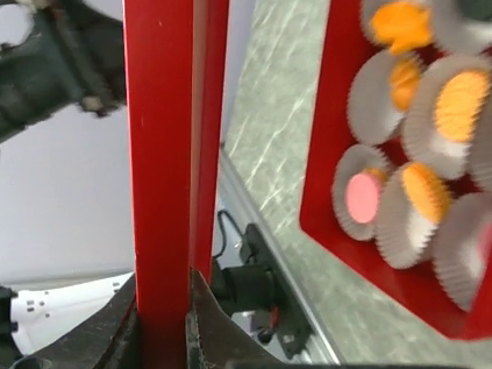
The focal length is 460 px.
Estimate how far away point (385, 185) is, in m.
0.38
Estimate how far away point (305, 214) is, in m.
0.44
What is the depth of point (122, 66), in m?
0.33
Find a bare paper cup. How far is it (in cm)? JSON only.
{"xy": [463, 240], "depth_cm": 31.5}
